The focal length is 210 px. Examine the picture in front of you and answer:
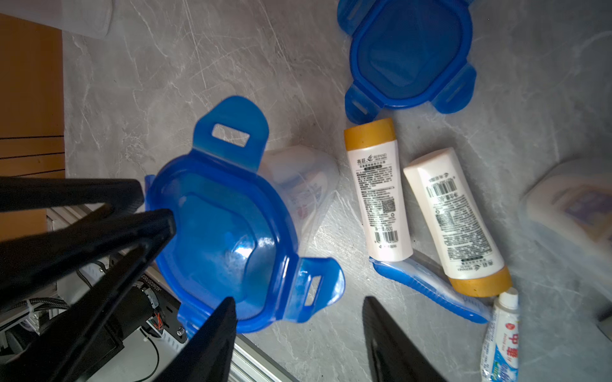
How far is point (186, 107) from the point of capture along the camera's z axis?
0.269 meters

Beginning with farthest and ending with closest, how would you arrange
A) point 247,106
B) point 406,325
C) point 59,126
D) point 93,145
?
point 59,126 → point 93,145 → point 406,325 → point 247,106

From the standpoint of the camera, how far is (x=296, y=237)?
0.288ft

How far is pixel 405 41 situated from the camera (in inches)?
6.67

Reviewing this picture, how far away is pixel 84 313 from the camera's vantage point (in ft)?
0.256

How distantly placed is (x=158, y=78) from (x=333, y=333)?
0.375 metres

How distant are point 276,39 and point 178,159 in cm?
17.2

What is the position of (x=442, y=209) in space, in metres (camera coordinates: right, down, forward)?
(0.115, 0.018, 0.172)

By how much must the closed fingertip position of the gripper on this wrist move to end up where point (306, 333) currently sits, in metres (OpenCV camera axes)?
(0.009, 0.134, 0.191)

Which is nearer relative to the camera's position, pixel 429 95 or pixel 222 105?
pixel 222 105

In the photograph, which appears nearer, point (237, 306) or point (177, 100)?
point (237, 306)

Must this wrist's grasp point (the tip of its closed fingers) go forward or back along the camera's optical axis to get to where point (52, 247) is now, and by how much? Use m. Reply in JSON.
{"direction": "back", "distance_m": 0.033}

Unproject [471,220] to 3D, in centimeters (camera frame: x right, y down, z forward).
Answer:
(13.4, 2.5, 16.6)

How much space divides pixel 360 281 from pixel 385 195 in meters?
0.108

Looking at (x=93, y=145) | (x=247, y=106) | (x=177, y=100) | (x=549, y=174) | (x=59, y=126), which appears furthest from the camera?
(x=59, y=126)

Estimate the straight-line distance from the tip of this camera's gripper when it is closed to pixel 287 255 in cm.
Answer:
2.7

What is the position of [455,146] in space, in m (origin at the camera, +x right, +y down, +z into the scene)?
(0.132, -0.031, 0.180)

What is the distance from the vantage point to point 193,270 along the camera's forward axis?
0.108m

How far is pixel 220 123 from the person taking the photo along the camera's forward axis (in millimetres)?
90

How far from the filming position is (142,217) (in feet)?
0.284

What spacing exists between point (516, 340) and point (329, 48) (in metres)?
0.288

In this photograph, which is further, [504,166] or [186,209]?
[504,166]

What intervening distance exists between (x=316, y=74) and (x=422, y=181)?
132 millimetres

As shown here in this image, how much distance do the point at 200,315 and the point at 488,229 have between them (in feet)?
0.755

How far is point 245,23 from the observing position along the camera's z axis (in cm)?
21.9

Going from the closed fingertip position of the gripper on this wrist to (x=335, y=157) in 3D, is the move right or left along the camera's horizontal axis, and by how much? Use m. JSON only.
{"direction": "right", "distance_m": 0.037}

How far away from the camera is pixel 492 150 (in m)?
0.172
